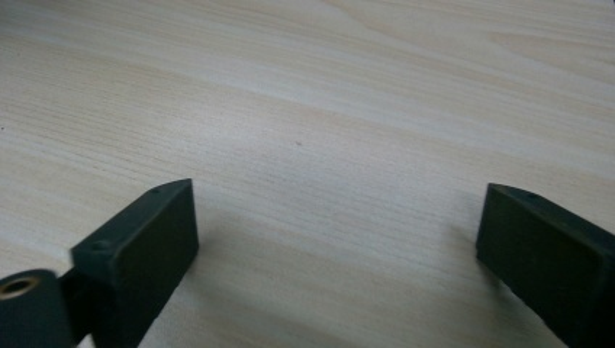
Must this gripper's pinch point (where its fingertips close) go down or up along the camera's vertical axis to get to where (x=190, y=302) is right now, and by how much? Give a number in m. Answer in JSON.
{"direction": "down", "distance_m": 0.022}

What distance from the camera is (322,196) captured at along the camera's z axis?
8.3 cm

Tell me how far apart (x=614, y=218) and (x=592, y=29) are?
0.263 feet

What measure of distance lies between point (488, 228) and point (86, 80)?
0.407 feet

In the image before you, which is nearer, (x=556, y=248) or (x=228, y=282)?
(x=556, y=248)

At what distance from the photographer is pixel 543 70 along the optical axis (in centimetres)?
10.7

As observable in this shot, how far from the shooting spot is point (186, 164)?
87 mm

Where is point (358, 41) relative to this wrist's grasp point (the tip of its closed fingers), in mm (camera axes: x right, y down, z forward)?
(10, -54, 1)

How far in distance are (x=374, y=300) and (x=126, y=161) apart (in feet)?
0.245

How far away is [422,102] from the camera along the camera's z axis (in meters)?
0.099

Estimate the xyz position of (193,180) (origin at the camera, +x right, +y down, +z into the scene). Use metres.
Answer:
(-0.030, 0.002, 0.085)

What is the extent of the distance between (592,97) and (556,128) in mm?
21

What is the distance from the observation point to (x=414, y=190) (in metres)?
0.084

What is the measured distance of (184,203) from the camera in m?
0.065

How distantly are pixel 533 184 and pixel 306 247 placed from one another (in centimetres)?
6.4

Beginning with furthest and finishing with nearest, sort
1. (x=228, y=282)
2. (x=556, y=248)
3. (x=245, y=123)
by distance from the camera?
(x=245, y=123) → (x=228, y=282) → (x=556, y=248)

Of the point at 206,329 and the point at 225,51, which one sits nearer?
the point at 206,329

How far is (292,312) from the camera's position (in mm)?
69

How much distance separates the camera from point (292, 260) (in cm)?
7.5

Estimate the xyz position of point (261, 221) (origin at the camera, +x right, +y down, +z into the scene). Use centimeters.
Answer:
(-1.1, 1.2, 7.9)

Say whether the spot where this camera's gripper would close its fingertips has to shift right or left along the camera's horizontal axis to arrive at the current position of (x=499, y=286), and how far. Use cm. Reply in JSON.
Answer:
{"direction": "right", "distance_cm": 3.5}

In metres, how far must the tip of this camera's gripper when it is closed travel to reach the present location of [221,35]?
0.069

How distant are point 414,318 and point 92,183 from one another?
8.8 centimetres

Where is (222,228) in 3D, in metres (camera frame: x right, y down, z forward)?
(-0.021, 0.014, 0.078)

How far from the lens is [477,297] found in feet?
0.232

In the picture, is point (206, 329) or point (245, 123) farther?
point (245, 123)

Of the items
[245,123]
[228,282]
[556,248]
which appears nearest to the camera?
[556,248]
